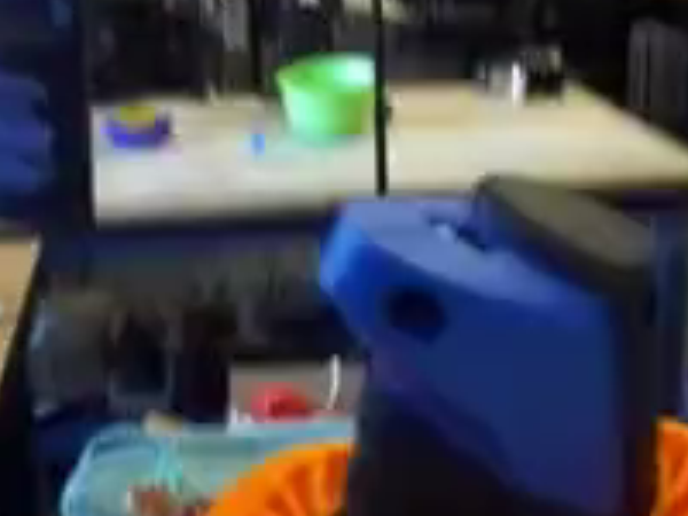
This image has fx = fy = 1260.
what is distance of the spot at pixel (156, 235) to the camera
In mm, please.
Approximately 2137 mm.
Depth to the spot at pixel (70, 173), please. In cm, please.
Approximately 149 cm.
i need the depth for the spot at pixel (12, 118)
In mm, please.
Approximately 1491 mm.
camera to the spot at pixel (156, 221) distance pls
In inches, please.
Approximately 84 in.
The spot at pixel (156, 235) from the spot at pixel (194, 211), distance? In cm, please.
Approximately 8 cm.
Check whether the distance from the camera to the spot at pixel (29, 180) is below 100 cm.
No.
